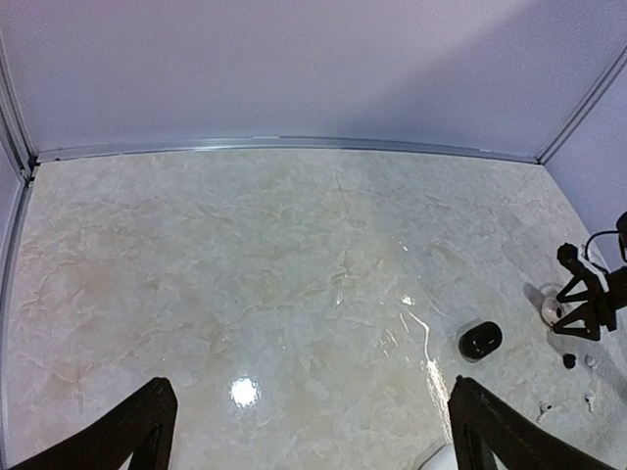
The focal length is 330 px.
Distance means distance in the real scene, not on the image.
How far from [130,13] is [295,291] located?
369 mm

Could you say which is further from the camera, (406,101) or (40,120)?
(406,101)

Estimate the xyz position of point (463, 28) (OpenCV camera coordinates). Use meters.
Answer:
(0.237, -0.313, 0.414)

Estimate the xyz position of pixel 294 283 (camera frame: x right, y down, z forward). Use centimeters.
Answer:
(-1.8, 5.7, 36.2)

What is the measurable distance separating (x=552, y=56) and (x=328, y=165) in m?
0.531

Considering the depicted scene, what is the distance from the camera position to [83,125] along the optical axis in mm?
378

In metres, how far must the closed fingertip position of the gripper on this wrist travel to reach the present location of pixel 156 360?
0.240

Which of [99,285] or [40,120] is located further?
[40,120]

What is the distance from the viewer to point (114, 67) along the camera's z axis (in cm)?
32.9

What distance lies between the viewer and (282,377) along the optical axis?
298 millimetres

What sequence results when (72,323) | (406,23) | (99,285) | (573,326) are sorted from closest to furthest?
(72,323)
(99,285)
(406,23)
(573,326)

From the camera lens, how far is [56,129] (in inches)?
14.26

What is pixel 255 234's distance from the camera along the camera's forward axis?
0.385m

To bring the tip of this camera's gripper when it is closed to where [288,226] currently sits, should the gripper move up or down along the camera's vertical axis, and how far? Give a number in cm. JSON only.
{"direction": "up", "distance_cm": 5.8}

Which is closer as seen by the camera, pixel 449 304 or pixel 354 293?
pixel 354 293

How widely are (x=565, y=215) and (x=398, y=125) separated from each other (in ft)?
1.612

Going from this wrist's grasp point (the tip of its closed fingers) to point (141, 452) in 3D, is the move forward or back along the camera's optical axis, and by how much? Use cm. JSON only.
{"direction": "back", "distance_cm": 1.7}

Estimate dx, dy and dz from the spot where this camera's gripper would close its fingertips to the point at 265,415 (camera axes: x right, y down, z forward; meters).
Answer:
(-0.041, 0.116, 0.179)

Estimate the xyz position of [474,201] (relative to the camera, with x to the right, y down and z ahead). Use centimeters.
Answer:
(29.4, -5.3, 54.9)

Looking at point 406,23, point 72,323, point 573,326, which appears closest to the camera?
point 72,323

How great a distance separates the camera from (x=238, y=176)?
1.414ft

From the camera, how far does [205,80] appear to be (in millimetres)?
395

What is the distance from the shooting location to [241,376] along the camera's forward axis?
0.288 m

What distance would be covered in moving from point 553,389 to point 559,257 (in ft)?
0.640

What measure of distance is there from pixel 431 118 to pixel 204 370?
0.555 meters

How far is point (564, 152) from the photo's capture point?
0.742 metres

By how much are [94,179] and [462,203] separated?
56.5cm
